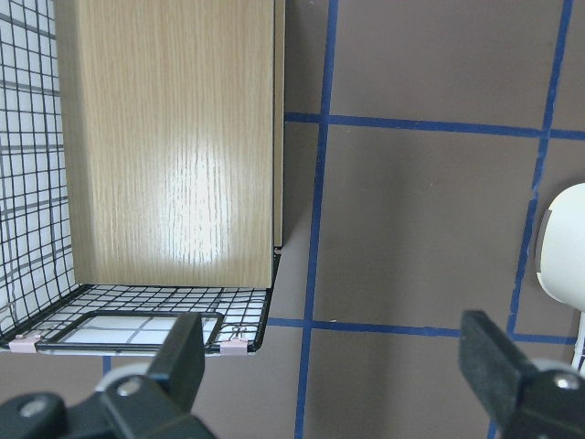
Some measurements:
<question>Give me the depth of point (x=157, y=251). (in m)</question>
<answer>0.406 meters or so.</answer>
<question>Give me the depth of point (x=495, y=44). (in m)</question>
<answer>0.457 meters or so.</answer>
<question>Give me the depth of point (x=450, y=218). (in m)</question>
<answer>0.479 meters or so.</answer>
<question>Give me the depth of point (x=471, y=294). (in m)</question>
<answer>0.489 meters or so.</answer>
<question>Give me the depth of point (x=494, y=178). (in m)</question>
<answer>0.473 meters or so.</answer>
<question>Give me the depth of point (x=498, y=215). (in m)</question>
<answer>0.477 meters or so.</answer>
